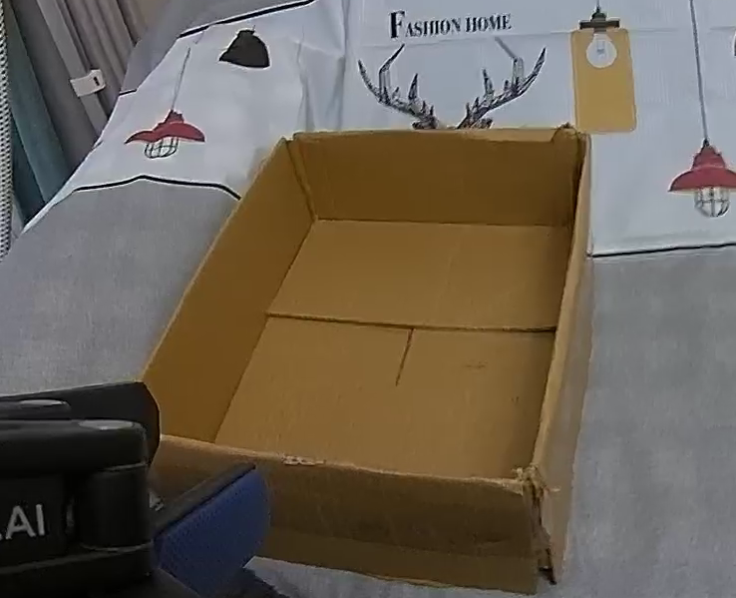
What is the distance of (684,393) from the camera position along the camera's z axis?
1.725ft

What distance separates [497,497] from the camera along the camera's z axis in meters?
0.381

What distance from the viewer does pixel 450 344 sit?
1.929 ft

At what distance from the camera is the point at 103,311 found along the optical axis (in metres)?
0.527

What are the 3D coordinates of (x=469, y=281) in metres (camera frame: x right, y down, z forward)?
(0.086, -0.015, 0.630)

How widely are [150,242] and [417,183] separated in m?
0.243

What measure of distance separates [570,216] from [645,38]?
210 millimetres

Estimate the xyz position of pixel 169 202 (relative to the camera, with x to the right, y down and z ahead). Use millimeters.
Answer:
(-170, -80, 611)

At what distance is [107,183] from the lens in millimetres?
626

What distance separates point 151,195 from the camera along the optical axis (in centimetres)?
61.4

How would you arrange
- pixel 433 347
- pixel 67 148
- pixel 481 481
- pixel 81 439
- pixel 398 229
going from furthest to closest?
pixel 67 148
pixel 398 229
pixel 433 347
pixel 481 481
pixel 81 439

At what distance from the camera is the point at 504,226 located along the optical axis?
2.190 ft

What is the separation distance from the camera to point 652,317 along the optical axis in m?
0.591

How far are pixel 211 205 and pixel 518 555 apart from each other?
37.8 centimetres

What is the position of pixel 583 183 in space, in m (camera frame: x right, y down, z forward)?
(0.159, -0.087, 0.534)

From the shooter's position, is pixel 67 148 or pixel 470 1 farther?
pixel 67 148

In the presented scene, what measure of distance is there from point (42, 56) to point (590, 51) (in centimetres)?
75.1

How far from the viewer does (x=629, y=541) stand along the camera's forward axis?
0.455 meters

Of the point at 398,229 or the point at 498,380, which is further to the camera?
the point at 398,229

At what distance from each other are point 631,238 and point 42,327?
511mm

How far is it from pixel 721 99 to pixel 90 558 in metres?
0.717

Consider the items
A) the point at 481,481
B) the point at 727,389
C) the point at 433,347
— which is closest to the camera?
the point at 481,481

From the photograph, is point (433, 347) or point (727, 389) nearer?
point (727, 389)
